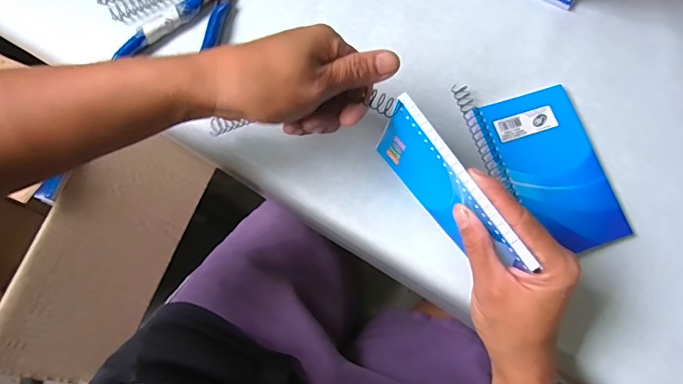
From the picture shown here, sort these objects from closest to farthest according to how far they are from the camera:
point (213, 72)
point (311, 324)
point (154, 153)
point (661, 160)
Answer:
point (213, 72)
point (661, 160)
point (311, 324)
point (154, 153)

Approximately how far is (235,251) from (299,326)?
0.360 ft

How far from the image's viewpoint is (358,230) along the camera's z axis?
34.2 centimetres

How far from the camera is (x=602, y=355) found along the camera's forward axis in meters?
0.320

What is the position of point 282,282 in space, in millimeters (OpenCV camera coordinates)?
(-59, 90, 441)

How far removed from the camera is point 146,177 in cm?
52.0

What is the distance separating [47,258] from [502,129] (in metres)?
0.459

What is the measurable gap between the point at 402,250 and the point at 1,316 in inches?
15.71

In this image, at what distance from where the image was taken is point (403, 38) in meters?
0.379

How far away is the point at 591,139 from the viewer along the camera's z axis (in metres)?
0.359

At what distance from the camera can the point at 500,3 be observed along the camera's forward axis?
0.388 m

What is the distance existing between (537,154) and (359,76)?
0.546 ft

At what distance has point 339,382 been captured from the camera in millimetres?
408

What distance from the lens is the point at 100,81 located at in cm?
24.7

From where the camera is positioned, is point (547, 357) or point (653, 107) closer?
point (547, 357)

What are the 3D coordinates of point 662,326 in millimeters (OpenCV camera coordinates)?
(234, 98, 324)

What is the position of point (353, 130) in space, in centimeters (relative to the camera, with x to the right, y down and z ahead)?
(0.9, -4.8, 34.9)

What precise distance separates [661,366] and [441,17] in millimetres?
316

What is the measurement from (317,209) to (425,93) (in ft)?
0.428

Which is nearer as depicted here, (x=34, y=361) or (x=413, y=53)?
(x=413, y=53)

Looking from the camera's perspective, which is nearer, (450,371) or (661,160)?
(661,160)

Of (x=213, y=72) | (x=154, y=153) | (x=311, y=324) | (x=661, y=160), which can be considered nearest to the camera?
(x=213, y=72)

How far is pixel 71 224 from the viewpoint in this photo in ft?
1.544
